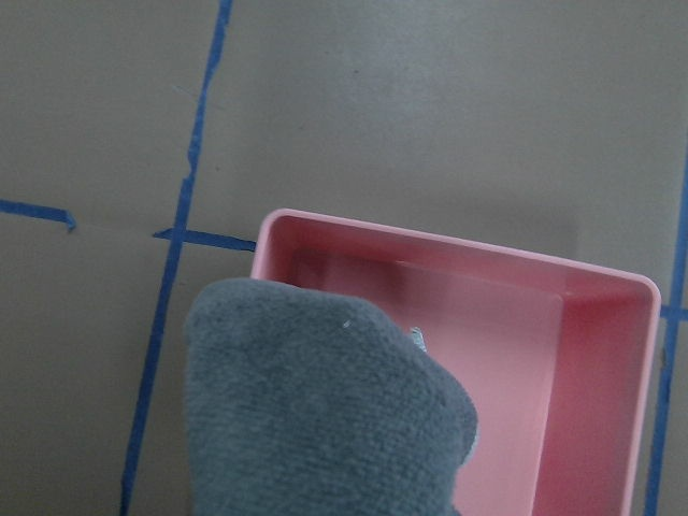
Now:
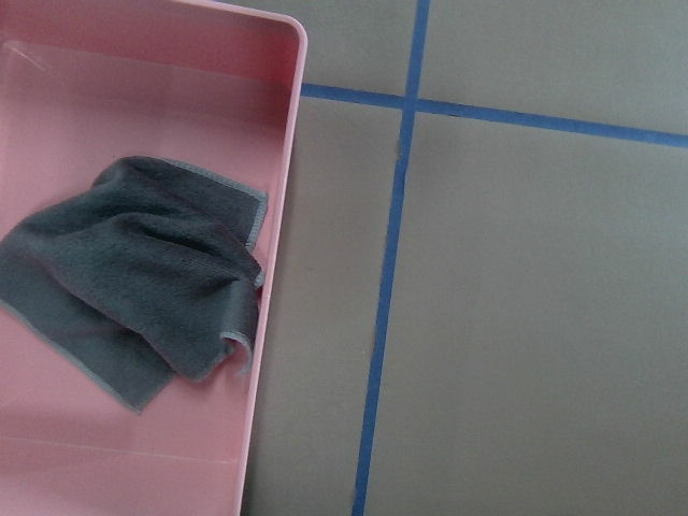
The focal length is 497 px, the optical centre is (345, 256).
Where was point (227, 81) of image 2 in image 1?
[502, 288]
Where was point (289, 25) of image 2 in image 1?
[643, 283]
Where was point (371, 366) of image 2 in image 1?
out of view
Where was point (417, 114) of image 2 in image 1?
[680, 323]
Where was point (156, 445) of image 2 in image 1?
out of view
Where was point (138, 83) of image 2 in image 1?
[418, 288]
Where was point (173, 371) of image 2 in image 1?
out of view
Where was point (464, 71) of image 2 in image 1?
out of view
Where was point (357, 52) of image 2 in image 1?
[623, 263]
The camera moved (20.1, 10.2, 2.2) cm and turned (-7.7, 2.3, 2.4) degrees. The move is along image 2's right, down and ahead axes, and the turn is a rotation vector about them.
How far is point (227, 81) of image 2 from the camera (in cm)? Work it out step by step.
In image 1: (502, 288)
Lens distortion: small
Without the rotation = (502, 288) rotated by (7.7, -2.3, -2.4) degrees = (480, 215)
Disparity in x = 480 - 227 = 253 px
Pixels from centre = 480 - 345 = 135 px
Depth = (focal length * move right - pixels from centre * move ahead) / disparity = (497 * 20.1 - 135 * 2.2) / 253 = (9989.7 - 297) / 253 = 9692.7 / 253 = 38.3 cm
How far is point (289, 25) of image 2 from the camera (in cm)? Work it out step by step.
In image 1: (643, 283)
Lens distortion: small
Without the rotation = (643, 283) rotated by (7.7, -2.3, -2.4) degrees = (617, 204)
Disparity in x = 617 - 289 = 328 px
Pixels from centre = 617 - 345 = 272 px
Depth = (focal length * move right - pixels from centre * move ahead) / disparity = (497 * 20.1 - 272 * 2.2) / 328 = (9989.7 - 598.4) / 328 = 9391.3 / 328 = 28.6 cm
